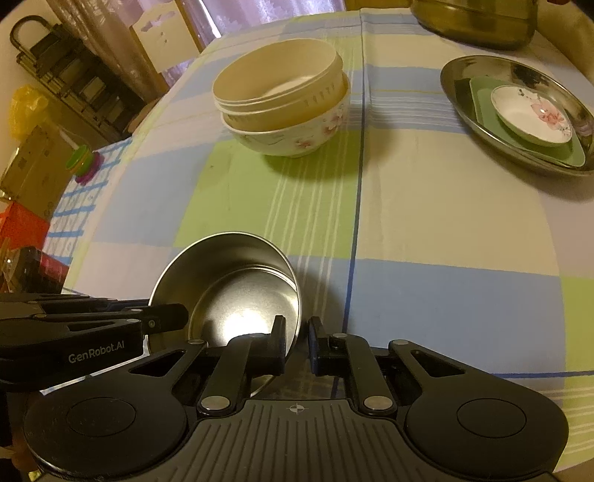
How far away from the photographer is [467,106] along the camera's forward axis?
21.8cm

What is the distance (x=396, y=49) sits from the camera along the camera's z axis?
0.33m

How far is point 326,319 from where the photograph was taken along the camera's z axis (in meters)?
0.19

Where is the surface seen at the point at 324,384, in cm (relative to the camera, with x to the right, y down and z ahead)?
(2.0, 8.6, 17.3)

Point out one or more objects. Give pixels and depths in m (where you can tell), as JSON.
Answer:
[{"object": "floral saucer", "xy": [531, 115]}, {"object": "steel plate", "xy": [520, 70]}, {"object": "green plate", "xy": [482, 99], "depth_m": 0.229}, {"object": "dark rack", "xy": [74, 74]}, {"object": "large brass pot", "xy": [479, 22]}, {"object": "steel bowl", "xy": [222, 255], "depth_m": 0.187}]

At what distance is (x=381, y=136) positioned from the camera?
251mm

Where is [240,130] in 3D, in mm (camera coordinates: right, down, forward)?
(-46, -106, 214)

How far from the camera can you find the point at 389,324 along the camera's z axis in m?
0.18

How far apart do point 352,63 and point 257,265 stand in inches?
13.38

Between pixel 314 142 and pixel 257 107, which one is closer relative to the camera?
pixel 257 107

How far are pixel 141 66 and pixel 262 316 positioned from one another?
7.183ft

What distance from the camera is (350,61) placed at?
13.15 inches

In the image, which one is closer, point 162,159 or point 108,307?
point 108,307

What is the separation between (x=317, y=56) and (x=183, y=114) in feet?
0.89

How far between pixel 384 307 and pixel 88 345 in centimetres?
17.7

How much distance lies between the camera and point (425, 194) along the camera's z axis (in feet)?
0.69

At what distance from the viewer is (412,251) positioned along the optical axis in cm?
19.4

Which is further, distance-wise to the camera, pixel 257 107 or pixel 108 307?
pixel 257 107
